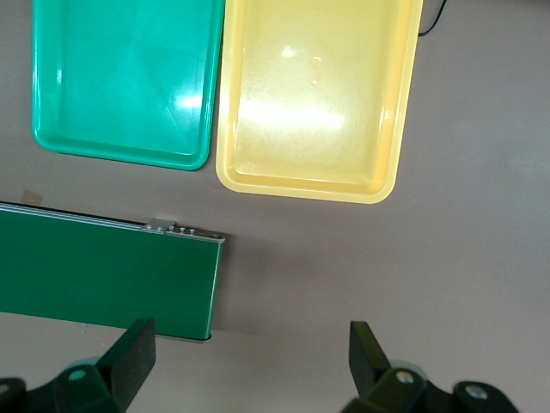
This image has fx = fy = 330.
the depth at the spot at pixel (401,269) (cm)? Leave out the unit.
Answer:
54.3
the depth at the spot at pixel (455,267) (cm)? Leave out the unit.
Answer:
54.4
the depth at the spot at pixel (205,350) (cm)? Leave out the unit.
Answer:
56.0
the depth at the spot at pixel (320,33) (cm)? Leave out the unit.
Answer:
47.6
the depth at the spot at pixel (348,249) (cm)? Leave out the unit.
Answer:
53.4
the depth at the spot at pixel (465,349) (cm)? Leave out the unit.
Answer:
57.2
